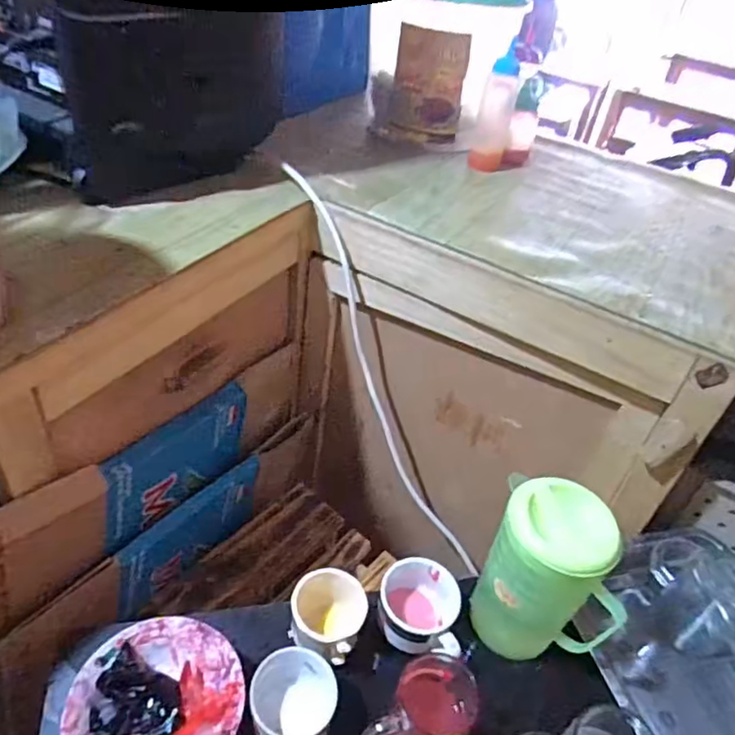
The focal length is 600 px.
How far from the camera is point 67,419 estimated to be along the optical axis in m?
0.61

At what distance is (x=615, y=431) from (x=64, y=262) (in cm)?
70.6

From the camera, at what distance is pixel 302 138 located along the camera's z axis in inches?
42.12

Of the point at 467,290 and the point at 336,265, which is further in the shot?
the point at 336,265

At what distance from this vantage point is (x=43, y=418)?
0.58 meters

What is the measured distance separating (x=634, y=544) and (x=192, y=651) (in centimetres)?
58.1

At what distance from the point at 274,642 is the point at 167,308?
397 mm

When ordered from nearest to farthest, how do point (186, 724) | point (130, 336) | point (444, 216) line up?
point (186, 724) < point (130, 336) < point (444, 216)

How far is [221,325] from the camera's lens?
0.80 metres

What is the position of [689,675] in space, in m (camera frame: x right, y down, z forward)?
(0.375, 0.358, 0.701)

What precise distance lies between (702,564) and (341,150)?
82.4 centimetres

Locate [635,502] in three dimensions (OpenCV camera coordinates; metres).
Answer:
(0.354, 0.177, 0.795)

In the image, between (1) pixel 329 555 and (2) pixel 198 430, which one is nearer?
(2) pixel 198 430

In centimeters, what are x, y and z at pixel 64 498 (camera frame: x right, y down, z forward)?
(-31.9, 13.8, 63.3)

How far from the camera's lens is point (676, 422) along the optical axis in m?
0.73

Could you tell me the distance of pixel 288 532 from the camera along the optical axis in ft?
2.90

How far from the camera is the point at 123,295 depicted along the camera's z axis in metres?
0.62

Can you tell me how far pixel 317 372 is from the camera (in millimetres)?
1009

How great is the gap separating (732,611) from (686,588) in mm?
61

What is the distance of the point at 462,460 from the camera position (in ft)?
3.18

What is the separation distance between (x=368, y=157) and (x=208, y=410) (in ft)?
1.70

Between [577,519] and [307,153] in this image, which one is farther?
[307,153]

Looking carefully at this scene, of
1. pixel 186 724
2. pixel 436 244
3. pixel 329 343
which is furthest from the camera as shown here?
pixel 329 343
